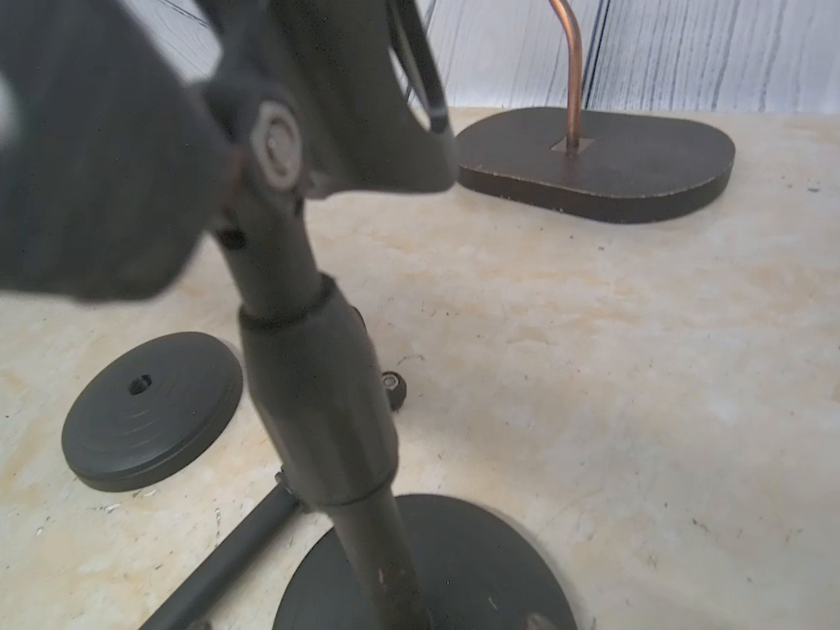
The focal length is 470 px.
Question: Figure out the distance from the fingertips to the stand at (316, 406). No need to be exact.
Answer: 5 centimeters

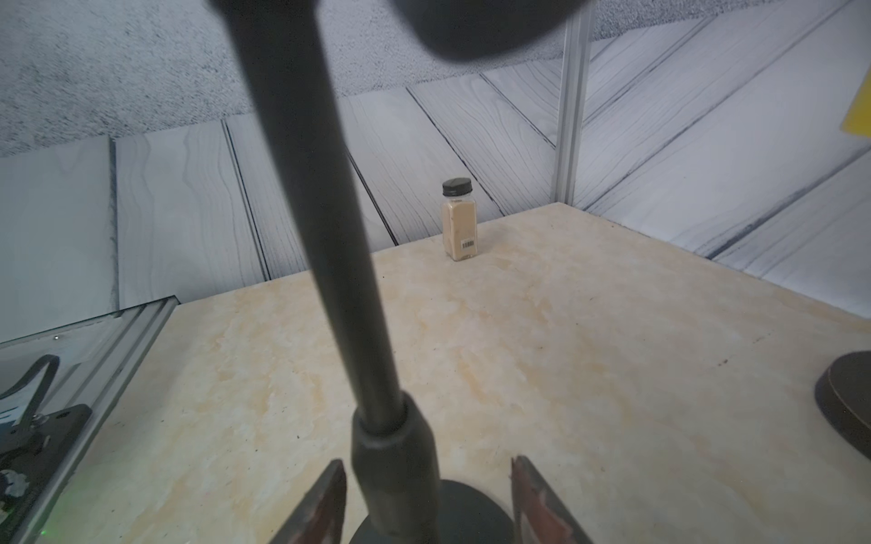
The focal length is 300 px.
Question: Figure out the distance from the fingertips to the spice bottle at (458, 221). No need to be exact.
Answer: 38 centimeters

